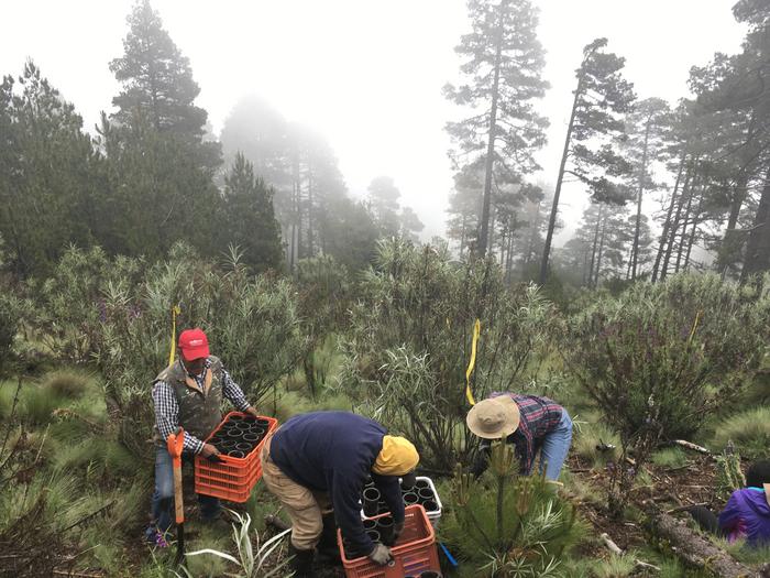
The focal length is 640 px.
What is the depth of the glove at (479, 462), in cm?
490.0
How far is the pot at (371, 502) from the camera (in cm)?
407.0
